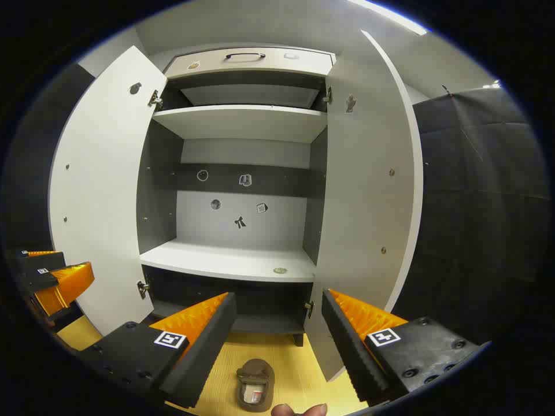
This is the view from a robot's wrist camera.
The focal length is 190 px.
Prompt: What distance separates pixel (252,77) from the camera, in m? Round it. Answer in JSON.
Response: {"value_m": 0.41}

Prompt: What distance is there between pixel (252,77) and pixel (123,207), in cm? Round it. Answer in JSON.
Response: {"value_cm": 53}

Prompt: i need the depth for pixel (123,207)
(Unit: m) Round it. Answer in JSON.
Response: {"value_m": 0.32}

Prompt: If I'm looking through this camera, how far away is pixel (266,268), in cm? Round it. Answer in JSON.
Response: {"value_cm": 46}

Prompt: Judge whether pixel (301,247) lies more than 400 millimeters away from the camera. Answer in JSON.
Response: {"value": true}

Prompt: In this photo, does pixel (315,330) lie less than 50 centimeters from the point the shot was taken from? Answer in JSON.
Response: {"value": true}

